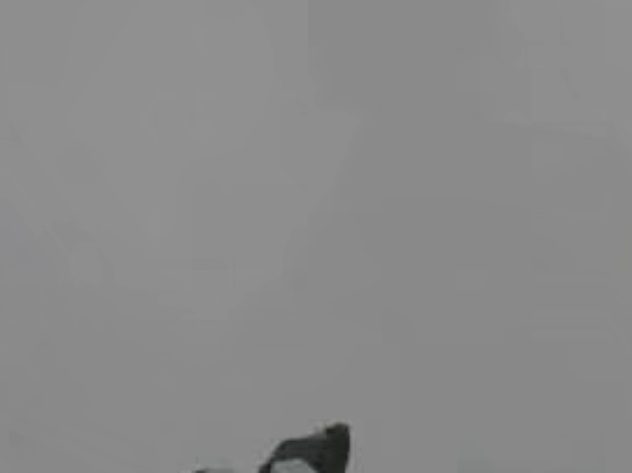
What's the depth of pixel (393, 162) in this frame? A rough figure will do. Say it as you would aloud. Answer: Fifty-nine centimetres.
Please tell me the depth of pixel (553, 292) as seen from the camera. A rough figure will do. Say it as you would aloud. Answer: Fifty-eight centimetres.
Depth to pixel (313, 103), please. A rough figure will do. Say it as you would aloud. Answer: Sixty centimetres.
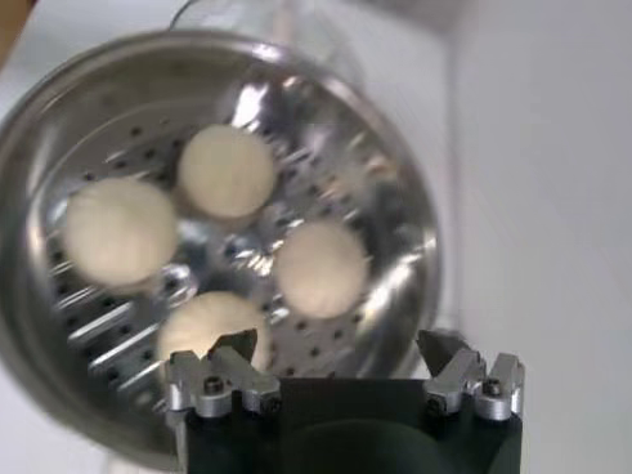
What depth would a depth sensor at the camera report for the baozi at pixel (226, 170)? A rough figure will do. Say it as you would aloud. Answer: Thirty-one centimetres.
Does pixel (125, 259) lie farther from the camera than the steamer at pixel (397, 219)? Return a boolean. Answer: False
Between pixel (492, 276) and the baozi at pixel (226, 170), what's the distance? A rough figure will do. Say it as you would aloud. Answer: Forty-three centimetres.
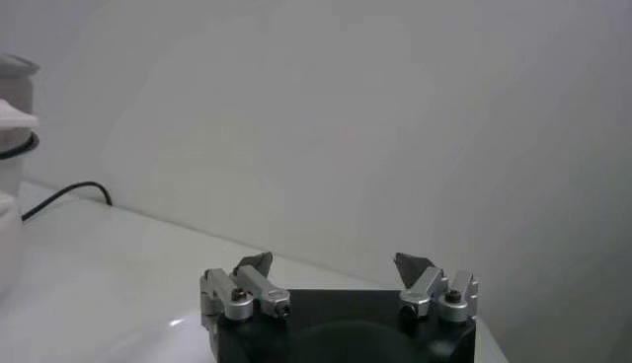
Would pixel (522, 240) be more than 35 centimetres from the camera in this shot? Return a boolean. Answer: True
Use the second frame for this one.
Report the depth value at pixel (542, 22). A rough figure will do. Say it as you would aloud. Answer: Fifty-five centimetres.
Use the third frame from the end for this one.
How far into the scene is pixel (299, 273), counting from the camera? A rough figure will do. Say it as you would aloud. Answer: Sixty-one centimetres.
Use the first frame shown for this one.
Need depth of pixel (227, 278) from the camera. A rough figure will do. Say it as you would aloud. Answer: Sixty-two centimetres.
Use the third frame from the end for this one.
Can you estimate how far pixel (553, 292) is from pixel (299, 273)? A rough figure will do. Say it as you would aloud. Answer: Twenty centimetres.
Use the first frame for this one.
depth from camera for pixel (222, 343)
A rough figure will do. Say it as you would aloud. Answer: Sixty-three centimetres.
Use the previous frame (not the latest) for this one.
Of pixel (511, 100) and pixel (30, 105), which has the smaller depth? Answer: Pixel (30, 105).
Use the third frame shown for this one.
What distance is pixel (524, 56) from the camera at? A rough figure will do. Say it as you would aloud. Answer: Forty-one centimetres.
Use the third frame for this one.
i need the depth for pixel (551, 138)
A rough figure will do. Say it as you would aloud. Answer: Forty-two centimetres.
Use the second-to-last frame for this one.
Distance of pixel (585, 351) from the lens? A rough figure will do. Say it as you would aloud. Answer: Sixty centimetres.
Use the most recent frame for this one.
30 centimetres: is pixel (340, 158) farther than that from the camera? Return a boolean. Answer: True
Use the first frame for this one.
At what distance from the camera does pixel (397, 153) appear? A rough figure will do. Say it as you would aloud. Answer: Fifty-nine centimetres.
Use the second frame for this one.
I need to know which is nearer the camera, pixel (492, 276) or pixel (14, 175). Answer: Pixel (14, 175).
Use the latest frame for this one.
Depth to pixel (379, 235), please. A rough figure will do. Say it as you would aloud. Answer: Forty-nine centimetres.
